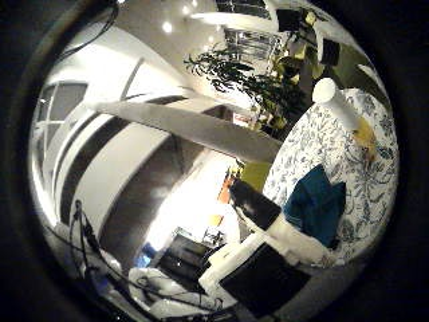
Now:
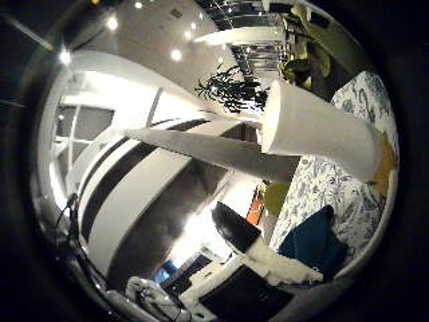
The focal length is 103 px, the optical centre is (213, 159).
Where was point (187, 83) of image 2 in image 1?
[171, 57]
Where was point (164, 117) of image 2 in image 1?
[140, 90]
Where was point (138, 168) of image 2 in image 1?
[112, 145]
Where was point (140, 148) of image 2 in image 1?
[110, 124]
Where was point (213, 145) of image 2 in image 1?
[195, 122]
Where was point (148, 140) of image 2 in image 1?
[122, 114]
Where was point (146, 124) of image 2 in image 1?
[121, 97]
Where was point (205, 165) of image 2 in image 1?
[183, 142]
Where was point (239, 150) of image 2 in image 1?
[221, 129]
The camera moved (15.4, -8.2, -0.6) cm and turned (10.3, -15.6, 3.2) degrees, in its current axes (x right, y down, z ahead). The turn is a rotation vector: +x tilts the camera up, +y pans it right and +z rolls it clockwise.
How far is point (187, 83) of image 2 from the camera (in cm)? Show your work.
Match in image 1: (171, 57)
Lens distortion: too large to triangulate
Depth by eye ≈ 323.7 cm
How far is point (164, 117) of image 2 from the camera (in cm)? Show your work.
Match in image 1: (140, 90)
Lens distortion: too large to triangulate
Depth by eye ≈ 444.3 cm
